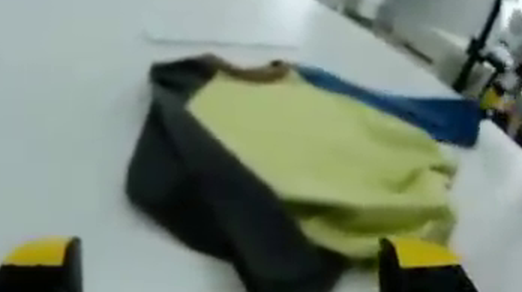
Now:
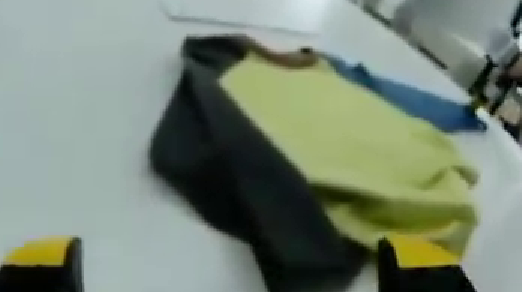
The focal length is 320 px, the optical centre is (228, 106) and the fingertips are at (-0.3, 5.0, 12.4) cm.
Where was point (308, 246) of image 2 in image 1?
[282, 261]
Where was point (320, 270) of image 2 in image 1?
[295, 283]
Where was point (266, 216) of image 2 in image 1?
[239, 236]
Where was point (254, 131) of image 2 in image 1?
[223, 153]
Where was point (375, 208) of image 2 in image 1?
[349, 217]
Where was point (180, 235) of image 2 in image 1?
[160, 259]
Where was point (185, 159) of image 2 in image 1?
[158, 188]
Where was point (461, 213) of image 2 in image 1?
[437, 213]
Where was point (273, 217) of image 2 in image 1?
[246, 236]
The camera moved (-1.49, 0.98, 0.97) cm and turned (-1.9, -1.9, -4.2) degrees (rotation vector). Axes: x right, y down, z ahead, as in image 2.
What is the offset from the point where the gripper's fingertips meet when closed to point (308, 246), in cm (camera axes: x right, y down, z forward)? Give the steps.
Same point in image 1: (282, 261)
Lens distortion: too large to triangulate
Depth by eye ≈ 16.8 cm
Right of the camera ≈ 4.7 cm
Down from the camera ≈ 8.1 cm
Offset = (right, down, depth) - fingertips = (4.7, 8.1, 16.8) - (-0.3, 5.0, 12.4) = (5.0, 3.1, 4.4) cm
Is that point where the fingertips would close? no
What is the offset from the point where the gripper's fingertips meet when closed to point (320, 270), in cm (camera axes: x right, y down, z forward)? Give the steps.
Same point in image 1: (295, 283)
Lens distortion: too large to triangulate
Depth by eye ≈ 15.9 cm
Right of the camera ≈ 5.2 cm
Down from the camera ≈ 9.3 cm
Offset = (right, down, depth) - fingertips = (5.2, 9.3, 15.9) - (-0.3, 5.0, 12.4) = (5.5, 4.3, 3.5) cm
Is that point where the fingertips would close? no
